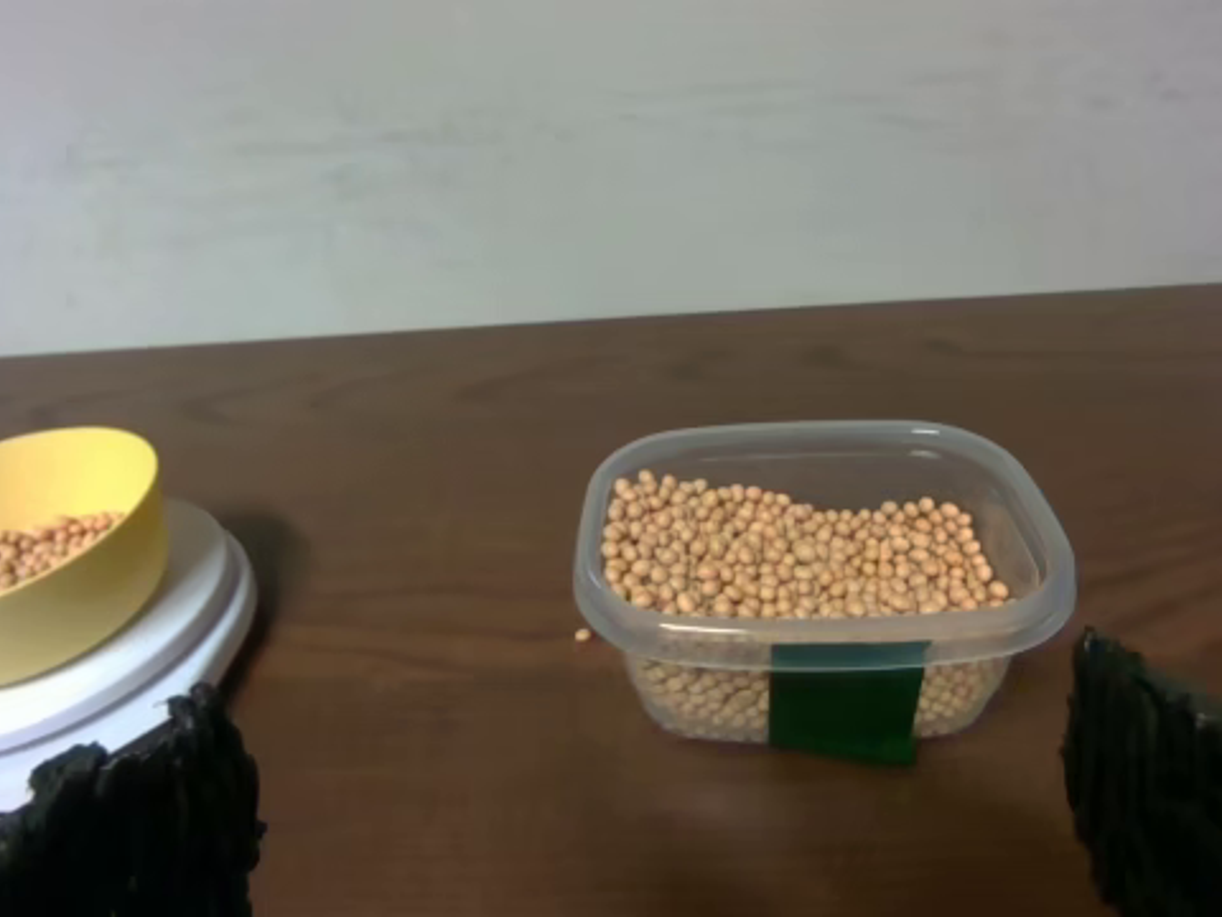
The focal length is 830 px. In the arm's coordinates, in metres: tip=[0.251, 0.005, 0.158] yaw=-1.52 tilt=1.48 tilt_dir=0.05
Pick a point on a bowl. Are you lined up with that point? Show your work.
Bowl: at (57, 472)
Where the gripper would land if lowered straight down: below the picture
Gap right in the picture: about -0.255 m
Gap up in the picture: about 0.238 m
Picture right, in the arm's axes = (cos(yaw), sin(yaw)) = (cos(-1.52), sin(-1.52)) = (0.051, -0.999)
Picture up, in the arm's axes = (-sin(yaw), cos(yaw)) = (0.999, 0.051)
Move = gap right * picture right + gap up * picture up = -0.255 * (0.051, -0.999) + 0.238 * (0.999, 0.051) = (0.225, 0.267) m
Target = tip + move = (0.251, 0.005) + (0.225, 0.267) = (0.476, 0.272) m
Length of the move = sqrt(0.225^2 + 0.267^2) = 0.349 m
Lined up (within 0.02 m)? 0.349 >= 0.02, so no
